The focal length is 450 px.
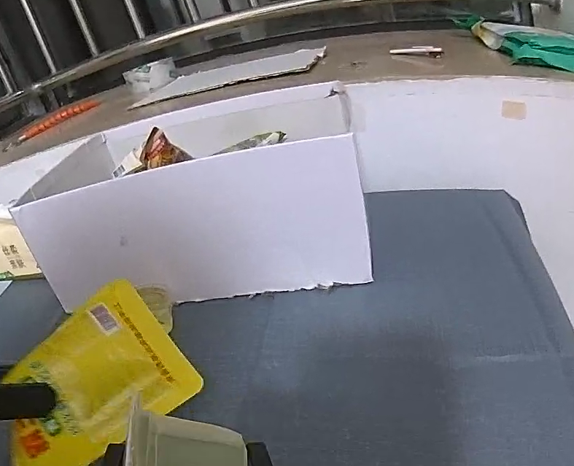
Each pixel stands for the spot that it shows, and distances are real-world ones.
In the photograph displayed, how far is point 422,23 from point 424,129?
1.908ft

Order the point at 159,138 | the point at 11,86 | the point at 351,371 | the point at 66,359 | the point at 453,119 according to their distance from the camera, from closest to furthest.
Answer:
the point at 66,359 < the point at 351,371 < the point at 159,138 < the point at 453,119 < the point at 11,86

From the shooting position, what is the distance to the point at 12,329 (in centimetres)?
38.1

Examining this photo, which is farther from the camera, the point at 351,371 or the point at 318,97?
the point at 318,97

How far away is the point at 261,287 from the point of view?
0.353m

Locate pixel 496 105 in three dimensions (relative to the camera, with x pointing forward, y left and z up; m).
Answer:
(0.441, -0.231, 0.148)

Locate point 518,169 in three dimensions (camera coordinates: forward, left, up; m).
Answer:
(0.467, -0.267, 0.086)

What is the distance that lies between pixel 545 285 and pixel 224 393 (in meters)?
0.259

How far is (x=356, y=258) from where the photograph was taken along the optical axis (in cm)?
33.5

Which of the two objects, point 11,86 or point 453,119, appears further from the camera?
point 11,86

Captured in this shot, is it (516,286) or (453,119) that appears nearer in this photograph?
(516,286)

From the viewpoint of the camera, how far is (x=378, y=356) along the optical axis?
277 millimetres

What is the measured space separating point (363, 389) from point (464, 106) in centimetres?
33.6

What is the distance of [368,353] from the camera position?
0.924ft

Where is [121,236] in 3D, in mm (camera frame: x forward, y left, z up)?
(337, 128, 0)

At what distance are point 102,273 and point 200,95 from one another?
296mm

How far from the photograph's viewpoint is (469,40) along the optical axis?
2.234 feet

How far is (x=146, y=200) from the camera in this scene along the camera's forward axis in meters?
0.319

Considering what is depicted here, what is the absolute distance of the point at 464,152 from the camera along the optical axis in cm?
47.1

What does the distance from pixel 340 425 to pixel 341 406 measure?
1.4 cm

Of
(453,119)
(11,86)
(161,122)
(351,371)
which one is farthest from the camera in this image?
(11,86)

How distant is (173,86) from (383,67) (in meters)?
0.349

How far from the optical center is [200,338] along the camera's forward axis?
0.321 m
